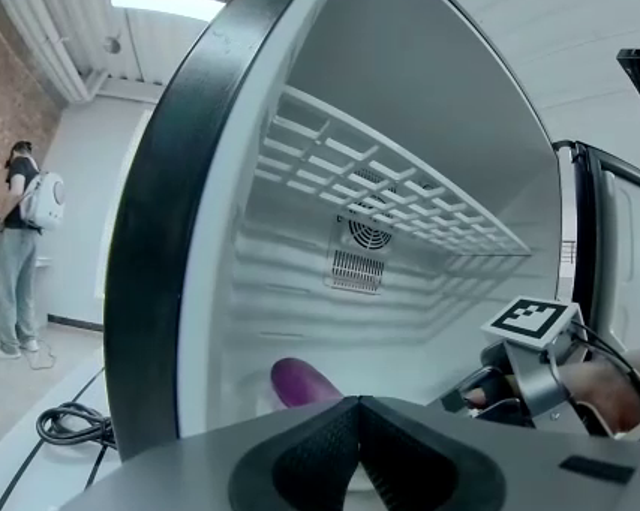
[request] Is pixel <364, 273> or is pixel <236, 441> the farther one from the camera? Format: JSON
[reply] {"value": "pixel <364, 273>"}
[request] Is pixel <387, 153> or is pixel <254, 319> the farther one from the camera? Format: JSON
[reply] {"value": "pixel <254, 319>"}
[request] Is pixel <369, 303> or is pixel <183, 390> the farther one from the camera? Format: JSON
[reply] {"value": "pixel <369, 303>"}
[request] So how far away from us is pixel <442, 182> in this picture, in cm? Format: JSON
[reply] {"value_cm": 15.3}
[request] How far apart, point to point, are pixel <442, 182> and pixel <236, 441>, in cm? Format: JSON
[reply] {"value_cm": 19.4}
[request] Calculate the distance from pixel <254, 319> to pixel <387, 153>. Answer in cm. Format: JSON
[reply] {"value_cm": 22.6}
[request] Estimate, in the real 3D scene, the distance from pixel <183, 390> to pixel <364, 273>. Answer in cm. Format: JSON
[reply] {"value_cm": 29.5}
